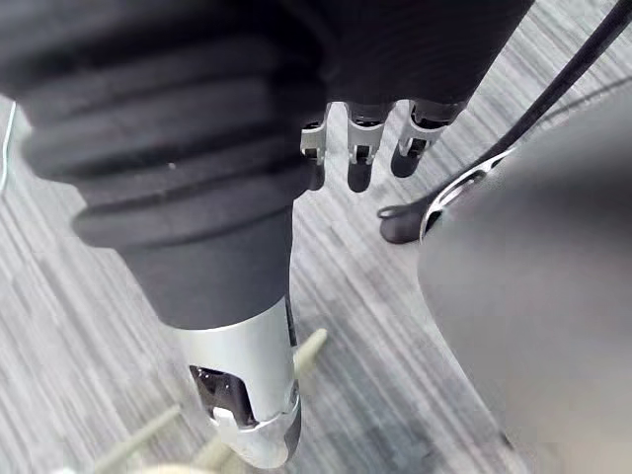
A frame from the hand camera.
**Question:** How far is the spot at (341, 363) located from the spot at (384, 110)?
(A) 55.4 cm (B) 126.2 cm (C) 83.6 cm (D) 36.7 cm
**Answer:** (A)

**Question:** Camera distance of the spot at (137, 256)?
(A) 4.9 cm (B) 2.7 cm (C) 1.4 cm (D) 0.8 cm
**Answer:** (A)

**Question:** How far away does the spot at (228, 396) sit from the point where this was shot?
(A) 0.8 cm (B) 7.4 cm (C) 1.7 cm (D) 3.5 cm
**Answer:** (B)

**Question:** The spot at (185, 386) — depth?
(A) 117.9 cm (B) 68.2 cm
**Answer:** (B)

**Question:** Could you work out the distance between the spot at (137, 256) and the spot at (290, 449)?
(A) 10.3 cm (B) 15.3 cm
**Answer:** (A)

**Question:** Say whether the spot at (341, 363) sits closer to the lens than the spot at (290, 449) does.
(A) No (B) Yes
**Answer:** (A)

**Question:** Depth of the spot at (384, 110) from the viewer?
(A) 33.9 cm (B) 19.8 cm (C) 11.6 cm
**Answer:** (C)

